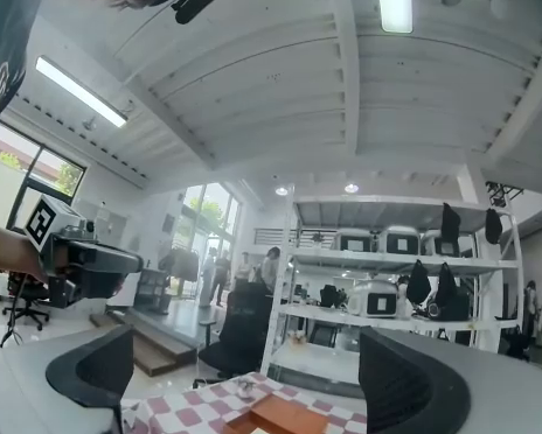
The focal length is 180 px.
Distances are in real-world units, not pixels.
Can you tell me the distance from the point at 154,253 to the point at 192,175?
6.362 ft

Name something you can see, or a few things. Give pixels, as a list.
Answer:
- container [290, 419]

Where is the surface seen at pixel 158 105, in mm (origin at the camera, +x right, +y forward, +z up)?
(-1186, 1585, 1284)

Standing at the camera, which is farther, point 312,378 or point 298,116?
point 298,116

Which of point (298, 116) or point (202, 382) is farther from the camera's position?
point (298, 116)

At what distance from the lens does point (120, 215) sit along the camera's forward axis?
94.90 inches

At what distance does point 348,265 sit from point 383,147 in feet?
4.818

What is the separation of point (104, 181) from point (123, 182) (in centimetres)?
37.0

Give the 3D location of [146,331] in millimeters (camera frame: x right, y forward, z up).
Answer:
(-1626, 1682, -1504)

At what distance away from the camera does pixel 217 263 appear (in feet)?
15.532

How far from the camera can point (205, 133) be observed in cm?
212.6

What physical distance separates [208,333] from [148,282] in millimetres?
2487

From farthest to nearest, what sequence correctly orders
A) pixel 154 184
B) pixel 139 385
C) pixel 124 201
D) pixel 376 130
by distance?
1. pixel 154 184
2. pixel 124 201
3. pixel 376 130
4. pixel 139 385

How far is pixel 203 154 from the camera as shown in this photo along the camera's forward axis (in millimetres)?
2344

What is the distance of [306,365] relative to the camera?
937mm

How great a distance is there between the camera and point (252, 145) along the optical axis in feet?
7.546

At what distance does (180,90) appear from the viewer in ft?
4.999

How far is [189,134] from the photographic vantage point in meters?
2.076
